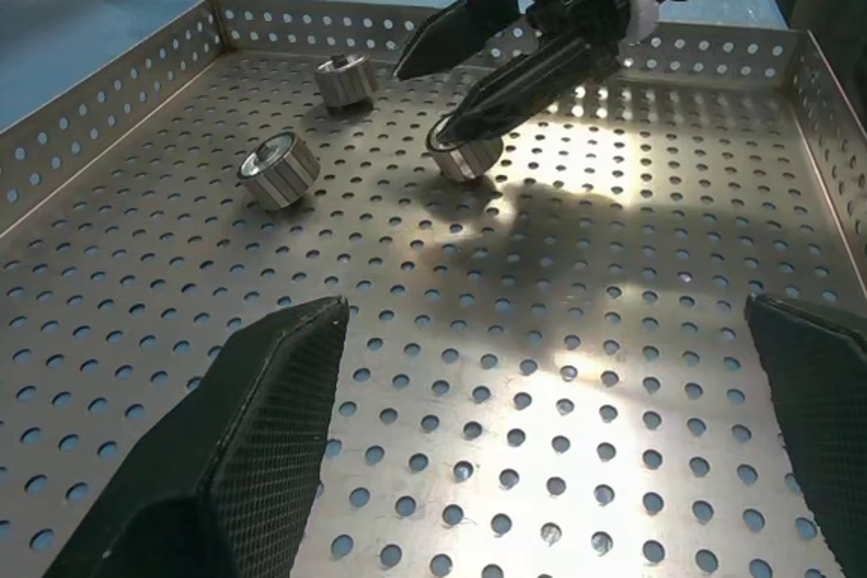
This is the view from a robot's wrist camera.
1. How much is the width of the metal roller at (279, 169)?
Approximately 0.034m
